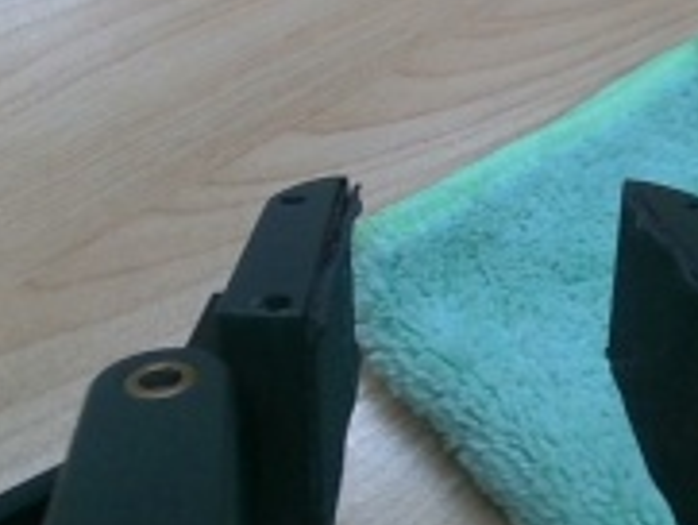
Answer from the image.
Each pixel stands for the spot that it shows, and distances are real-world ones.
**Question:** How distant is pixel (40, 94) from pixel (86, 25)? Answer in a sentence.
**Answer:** The vector from pixel (86, 25) to pixel (40, 94) has a length of 0.022 m.

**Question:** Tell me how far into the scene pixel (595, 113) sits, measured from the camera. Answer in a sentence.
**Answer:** In camera coordinates, pixel (595, 113) has a depth of 0.183 m.

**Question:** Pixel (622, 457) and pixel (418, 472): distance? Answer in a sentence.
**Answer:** The distance of pixel (622, 457) from pixel (418, 472) is about 0.036 m.

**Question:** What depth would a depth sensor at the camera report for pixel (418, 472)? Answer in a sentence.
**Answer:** Pixel (418, 472) sits 0.150 m from the camera.

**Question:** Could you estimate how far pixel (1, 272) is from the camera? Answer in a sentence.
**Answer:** The depth at pixel (1, 272) is 0.165 m.

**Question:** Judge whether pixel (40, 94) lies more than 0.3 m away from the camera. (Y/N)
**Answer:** N

